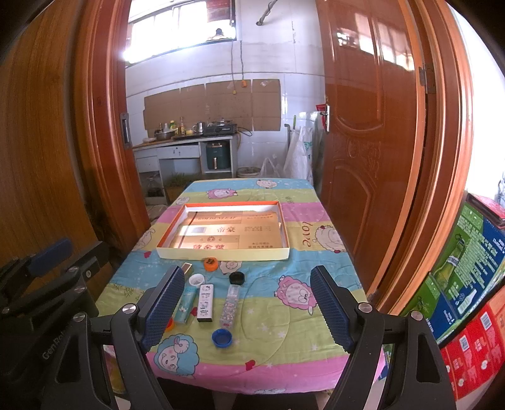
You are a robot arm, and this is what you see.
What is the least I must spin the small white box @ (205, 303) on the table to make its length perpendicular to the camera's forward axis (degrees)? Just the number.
82
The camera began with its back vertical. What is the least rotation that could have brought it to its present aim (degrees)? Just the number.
26
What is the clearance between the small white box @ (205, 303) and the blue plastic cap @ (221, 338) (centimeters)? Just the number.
3
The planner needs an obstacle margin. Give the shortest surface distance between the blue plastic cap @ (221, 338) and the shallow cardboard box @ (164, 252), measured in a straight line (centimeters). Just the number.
17
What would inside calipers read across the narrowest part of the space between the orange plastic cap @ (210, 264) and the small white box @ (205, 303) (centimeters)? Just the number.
5
